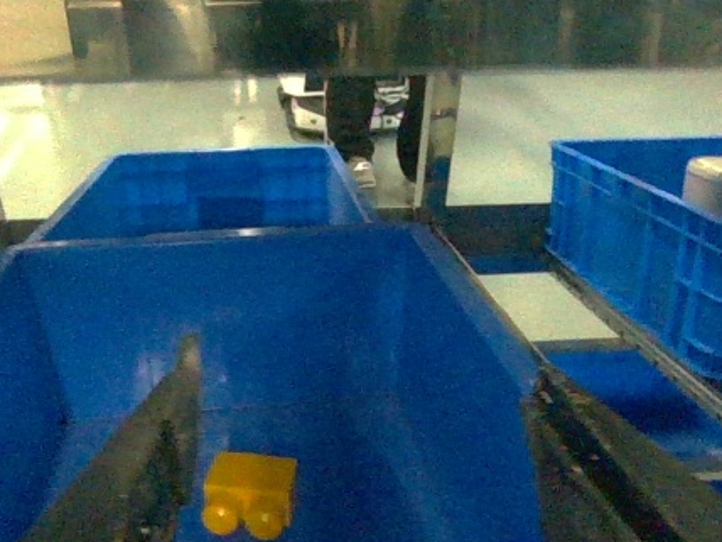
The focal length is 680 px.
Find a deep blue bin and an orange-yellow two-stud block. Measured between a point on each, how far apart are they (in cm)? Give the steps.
Deep blue bin: pixel (471, 314), depth ~ 44.5 cm
Orange-yellow two-stud block: pixel (250, 495), depth ~ 49.0 cm
Difference in the image plane ~ 20.0 cm
Depth difference = 49.0 - 44.5 = 4.5 cm
Straight-line distance = sqrt(difference in the image plane**2 + depth difference**2) = sqrt(20.0**2 + 4.5**2) = 20.5 cm
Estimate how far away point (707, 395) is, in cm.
68.1
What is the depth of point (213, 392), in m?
0.632
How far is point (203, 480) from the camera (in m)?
0.551
